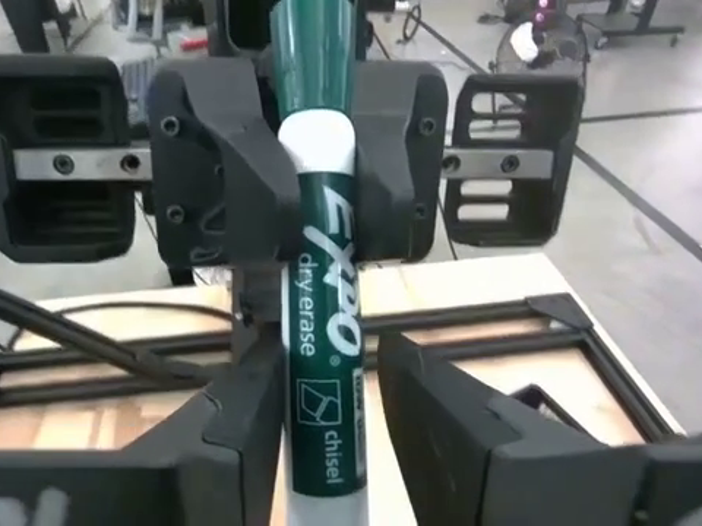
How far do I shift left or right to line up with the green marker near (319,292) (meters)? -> Left: 0.004 m.
